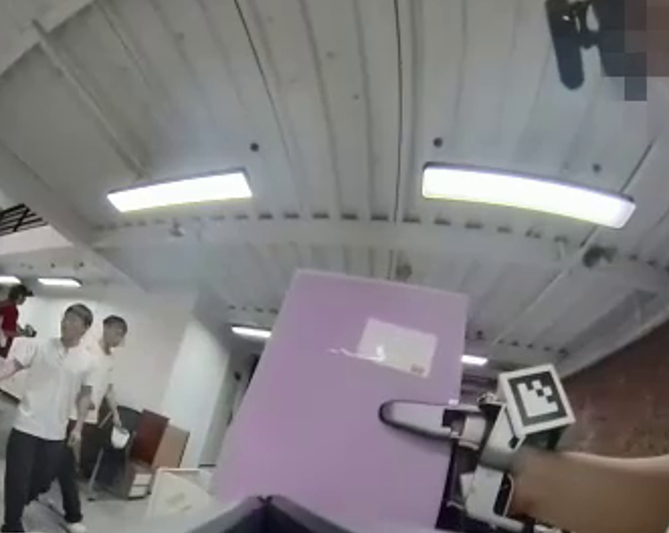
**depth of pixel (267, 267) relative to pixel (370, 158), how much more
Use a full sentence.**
Pixel (267, 267) is more remote from the camera than pixel (370, 158) by 1.34 m.

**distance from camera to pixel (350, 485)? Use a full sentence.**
From where the picture was taken, pixel (350, 485) is about 0.26 m away.

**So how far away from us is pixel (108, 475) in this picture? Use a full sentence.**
The picture puts pixel (108, 475) at a depth of 2.07 m.

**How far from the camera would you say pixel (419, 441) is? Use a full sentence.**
From the lens, pixel (419, 441) is about 0.29 m away.

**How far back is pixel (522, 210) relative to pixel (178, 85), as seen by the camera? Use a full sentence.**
The offset in depth of pixel (522, 210) relative to pixel (178, 85) is 0.48 m.

